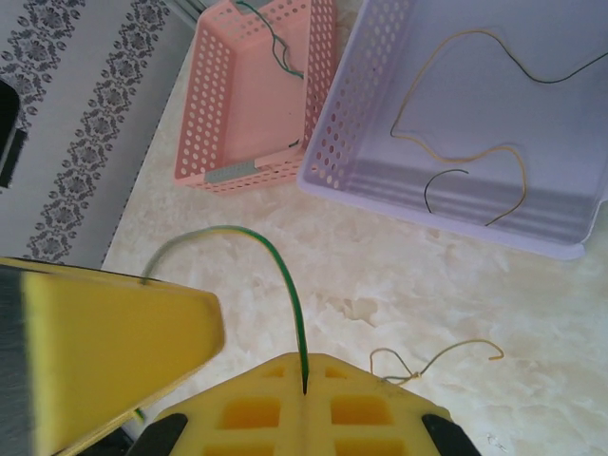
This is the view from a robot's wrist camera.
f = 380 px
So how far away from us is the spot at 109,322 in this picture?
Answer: approx. 3.0 inches
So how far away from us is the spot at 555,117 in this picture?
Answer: approx. 13.4 inches
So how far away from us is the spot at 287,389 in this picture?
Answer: approx. 2.8 inches
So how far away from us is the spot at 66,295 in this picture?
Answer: approx. 2.9 inches
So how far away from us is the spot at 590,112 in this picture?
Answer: approx. 12.9 inches
